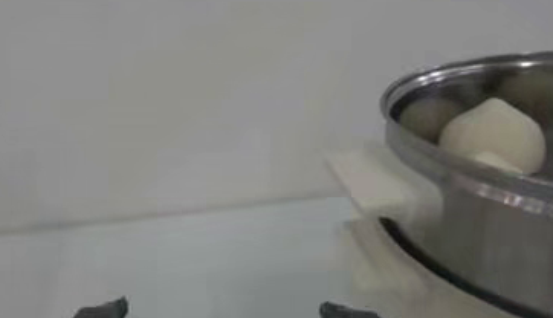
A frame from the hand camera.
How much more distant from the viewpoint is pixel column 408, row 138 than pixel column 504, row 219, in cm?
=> 4.5
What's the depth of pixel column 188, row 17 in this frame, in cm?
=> 57.7
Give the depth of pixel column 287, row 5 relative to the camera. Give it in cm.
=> 59.1
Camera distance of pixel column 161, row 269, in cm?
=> 54.6
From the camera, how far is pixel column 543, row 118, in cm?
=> 44.2
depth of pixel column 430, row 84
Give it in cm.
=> 41.4
